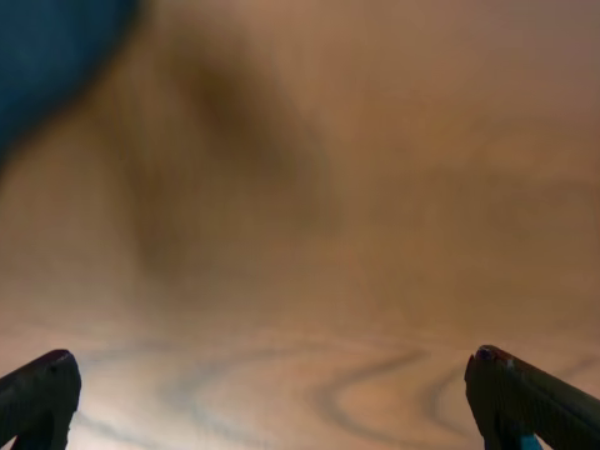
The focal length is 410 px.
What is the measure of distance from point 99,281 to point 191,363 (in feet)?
0.30

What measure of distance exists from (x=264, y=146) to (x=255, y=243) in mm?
85

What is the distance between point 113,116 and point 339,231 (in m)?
0.21

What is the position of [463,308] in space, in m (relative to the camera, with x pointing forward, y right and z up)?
(0.388, 0.152, -0.078)

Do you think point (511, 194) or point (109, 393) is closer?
point (109, 393)

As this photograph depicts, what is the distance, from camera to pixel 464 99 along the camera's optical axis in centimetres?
44.1

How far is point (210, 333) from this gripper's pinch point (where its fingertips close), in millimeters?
226

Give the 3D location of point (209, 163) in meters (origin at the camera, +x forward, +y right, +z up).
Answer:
(0.333, -0.075, 0.051)

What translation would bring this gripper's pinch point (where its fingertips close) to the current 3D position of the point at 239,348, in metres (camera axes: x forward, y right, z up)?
(0.216, -0.040, -0.061)

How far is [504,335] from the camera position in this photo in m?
0.40

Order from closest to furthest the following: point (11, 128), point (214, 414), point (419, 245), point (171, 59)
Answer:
point (11, 128) → point (214, 414) → point (171, 59) → point (419, 245)

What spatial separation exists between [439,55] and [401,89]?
0.227 ft

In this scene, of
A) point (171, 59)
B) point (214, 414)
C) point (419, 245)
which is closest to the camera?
point (214, 414)

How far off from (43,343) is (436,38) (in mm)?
466

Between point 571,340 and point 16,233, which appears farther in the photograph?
point 571,340

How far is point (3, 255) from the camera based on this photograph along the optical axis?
10.56 inches

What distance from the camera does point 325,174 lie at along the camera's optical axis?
1.204 feet

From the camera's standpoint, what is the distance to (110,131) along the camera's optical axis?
31.0cm

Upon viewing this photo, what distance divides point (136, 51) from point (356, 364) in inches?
12.58

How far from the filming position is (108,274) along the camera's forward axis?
0.29 m

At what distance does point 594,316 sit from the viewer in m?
0.44

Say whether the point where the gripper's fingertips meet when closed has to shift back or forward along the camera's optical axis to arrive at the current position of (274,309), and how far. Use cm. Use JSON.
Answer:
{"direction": "forward", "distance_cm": 23.2}

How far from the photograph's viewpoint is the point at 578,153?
0.48m

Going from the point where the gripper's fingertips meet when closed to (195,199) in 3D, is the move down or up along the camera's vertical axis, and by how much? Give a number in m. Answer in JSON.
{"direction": "up", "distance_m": 0.055}

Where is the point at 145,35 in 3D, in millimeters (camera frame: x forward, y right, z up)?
(336, -131, 161)

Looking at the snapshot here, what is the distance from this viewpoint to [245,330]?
0.32 m

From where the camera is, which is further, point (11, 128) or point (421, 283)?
point (421, 283)
